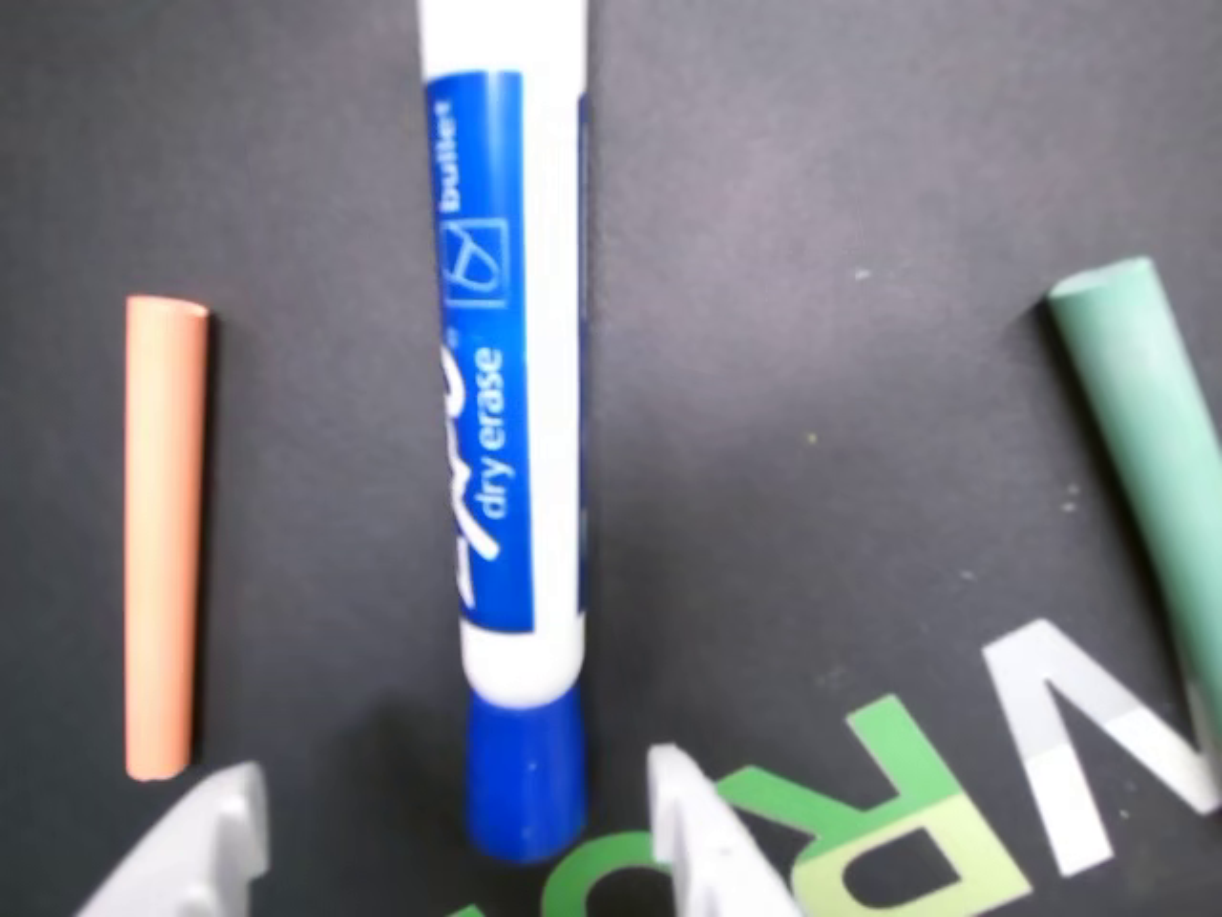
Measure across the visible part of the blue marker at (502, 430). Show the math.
Real size ≈ 1.6 cm
Opposite edges: (447, 430), (579, 430)
Size in the image = 579 - 447 = 132 px
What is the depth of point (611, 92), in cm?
8.1
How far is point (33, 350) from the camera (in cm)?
10.5
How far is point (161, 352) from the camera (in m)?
0.095
